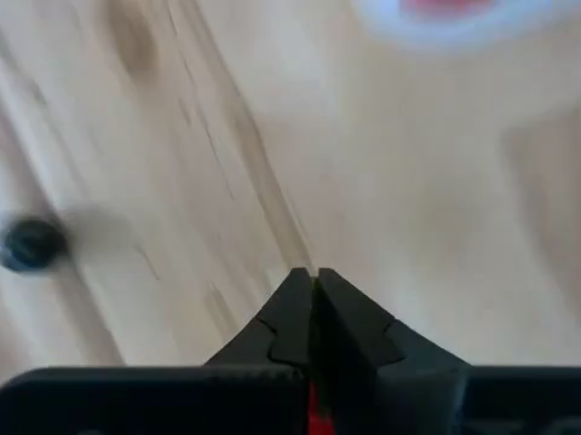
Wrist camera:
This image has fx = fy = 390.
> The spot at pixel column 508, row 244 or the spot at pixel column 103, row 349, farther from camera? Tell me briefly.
I'd go with the spot at pixel column 103, row 349.
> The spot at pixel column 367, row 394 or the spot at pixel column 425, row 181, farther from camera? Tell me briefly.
I'd go with the spot at pixel column 425, row 181.
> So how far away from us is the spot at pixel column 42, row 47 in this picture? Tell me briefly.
That's 163 millimetres.
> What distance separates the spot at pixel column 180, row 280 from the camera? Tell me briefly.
That's 171 millimetres.
